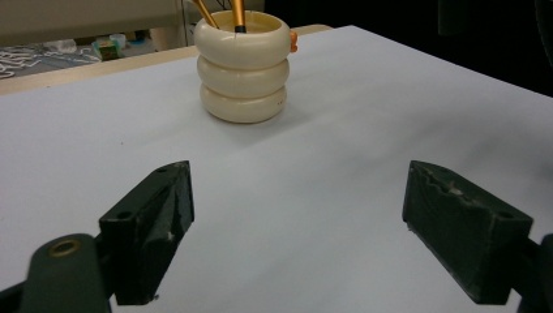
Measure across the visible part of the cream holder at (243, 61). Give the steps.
True size ≈ 9.6 cm
Edge pixels: (197, 66), (288, 66)
Size in the image = 288 - 197 = 91 px
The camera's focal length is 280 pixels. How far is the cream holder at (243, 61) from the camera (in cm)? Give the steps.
Distance from the camera = focal length * true size / size in the image = 280 * 9.6 / 91 = 29.5 cm
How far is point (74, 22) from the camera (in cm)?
132.7
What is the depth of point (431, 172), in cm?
8.8
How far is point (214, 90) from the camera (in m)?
0.302
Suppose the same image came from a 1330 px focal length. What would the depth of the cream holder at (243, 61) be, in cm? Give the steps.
Distance from the camera = focal length * true size / size in the image = 1330 * 9.6 / 91 = 140.3 cm
